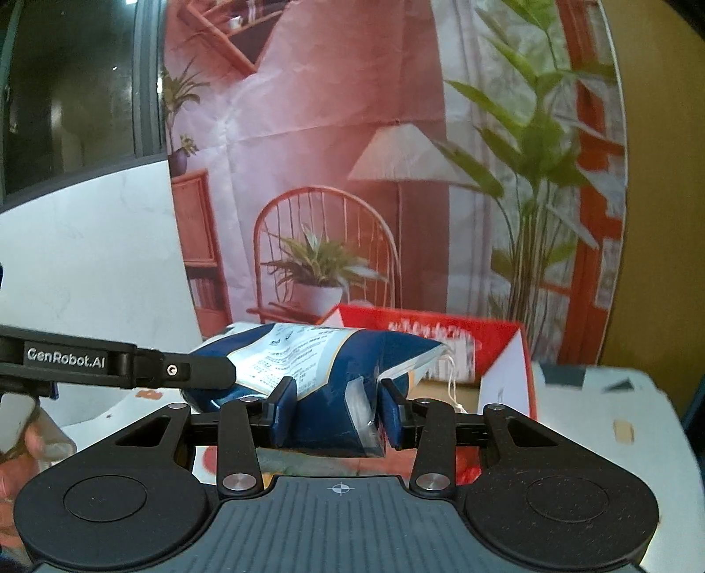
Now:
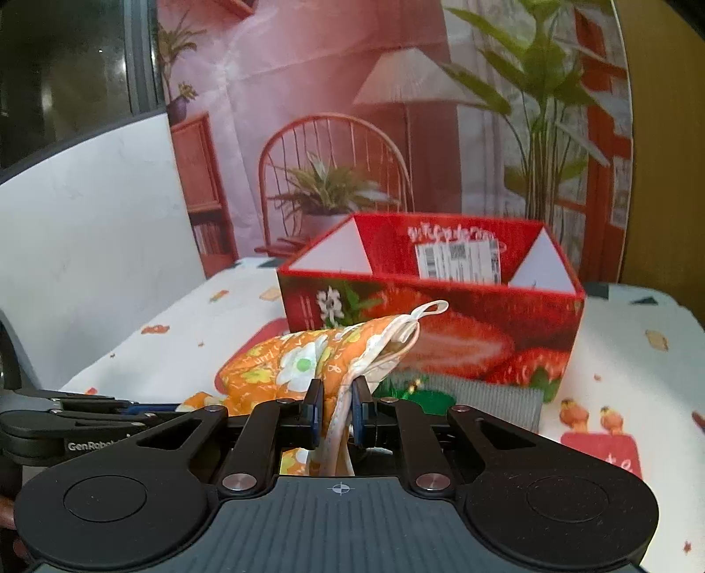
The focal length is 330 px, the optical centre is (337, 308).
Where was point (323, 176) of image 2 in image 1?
[315, 248]
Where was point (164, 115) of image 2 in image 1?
[166, 162]
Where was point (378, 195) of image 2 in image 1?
[367, 272]
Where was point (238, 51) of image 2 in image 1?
[239, 110]
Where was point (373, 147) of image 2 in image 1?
[365, 224]
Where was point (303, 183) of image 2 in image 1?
[296, 253]
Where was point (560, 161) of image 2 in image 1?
[548, 245]
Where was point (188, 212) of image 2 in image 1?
[185, 265]
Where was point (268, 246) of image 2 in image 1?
[260, 308]
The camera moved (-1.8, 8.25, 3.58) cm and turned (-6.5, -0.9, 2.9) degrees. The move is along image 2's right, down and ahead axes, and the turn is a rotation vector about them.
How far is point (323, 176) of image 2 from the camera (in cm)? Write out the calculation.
Match in image 1: (315, 248)
Lens distortion: too large to triangulate
Depth by eye ≈ 75.3 cm
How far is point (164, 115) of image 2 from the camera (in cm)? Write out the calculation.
Match in image 1: (166, 162)
Lens distortion: too large to triangulate
Depth by eye ≈ 95.8 cm
